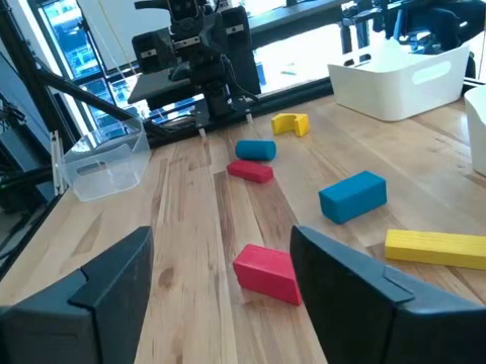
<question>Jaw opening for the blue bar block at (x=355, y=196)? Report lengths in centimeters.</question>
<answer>Around 3.9 centimeters</answer>
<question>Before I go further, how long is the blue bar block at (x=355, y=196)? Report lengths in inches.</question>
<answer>Around 2.7 inches</answer>
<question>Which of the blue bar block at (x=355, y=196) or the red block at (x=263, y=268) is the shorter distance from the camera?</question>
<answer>The red block</answer>
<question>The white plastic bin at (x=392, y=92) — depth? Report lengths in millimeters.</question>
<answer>Around 479 millimeters</answer>
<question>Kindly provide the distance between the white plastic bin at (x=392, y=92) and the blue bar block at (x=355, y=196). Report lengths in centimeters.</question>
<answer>Around 24.4 centimeters</answer>
